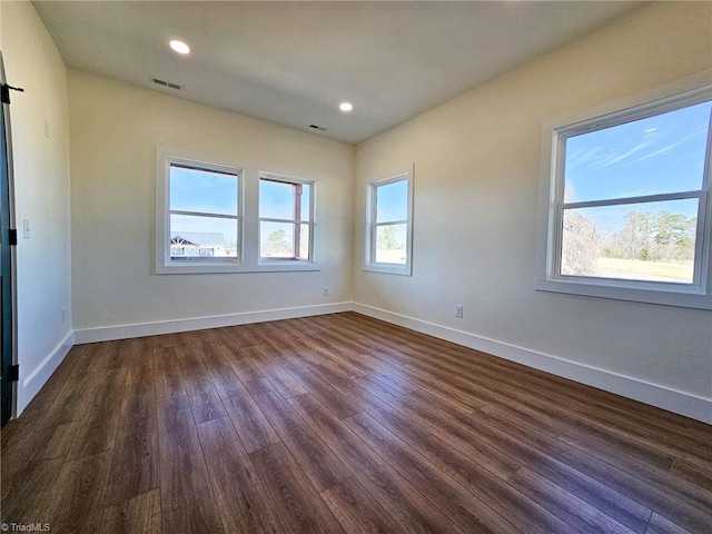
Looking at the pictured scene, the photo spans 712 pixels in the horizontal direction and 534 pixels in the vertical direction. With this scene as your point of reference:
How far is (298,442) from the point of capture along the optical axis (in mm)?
1685

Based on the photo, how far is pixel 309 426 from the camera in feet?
6.03

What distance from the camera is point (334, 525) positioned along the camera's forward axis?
1.18 m

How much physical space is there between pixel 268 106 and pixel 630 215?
13.0 feet

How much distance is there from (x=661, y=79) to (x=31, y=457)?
4.50 meters

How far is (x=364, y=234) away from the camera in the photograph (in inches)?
198

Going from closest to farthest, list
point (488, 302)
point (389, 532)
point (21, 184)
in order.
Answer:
1. point (389, 532)
2. point (21, 184)
3. point (488, 302)

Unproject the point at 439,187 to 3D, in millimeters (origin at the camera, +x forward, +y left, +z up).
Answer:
(3734, -1056, 1000)

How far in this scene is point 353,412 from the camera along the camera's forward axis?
202 centimetres

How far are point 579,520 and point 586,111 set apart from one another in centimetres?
281

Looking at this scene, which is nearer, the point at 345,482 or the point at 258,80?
the point at 345,482

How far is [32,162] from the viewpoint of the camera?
2191 mm

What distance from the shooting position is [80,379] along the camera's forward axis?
2.40 m

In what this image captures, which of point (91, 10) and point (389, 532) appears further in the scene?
point (91, 10)

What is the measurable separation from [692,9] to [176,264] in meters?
5.12

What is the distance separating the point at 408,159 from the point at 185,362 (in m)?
3.63

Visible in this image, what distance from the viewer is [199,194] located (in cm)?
392

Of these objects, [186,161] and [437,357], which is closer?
[437,357]

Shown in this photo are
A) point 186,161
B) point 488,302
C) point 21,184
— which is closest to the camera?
point 21,184

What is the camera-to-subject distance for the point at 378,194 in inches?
194

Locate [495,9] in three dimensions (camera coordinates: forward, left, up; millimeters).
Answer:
(2203, -1036, 1910)

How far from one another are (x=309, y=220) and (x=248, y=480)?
3.92 m

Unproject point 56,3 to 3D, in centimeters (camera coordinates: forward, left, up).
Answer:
(225, 227, 199)
